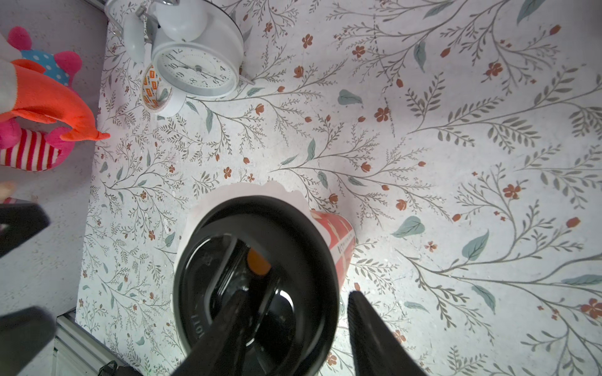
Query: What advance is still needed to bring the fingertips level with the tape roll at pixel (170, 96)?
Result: 32 centimeters from the fingertips.
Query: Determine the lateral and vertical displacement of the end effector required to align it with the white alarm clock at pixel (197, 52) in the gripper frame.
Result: Shift 12 centimeters to the left and 11 centimeters up.
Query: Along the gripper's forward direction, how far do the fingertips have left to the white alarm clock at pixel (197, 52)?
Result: 22 centimeters more.
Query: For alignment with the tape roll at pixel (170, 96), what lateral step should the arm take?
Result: Should be 22 centimeters to the left.
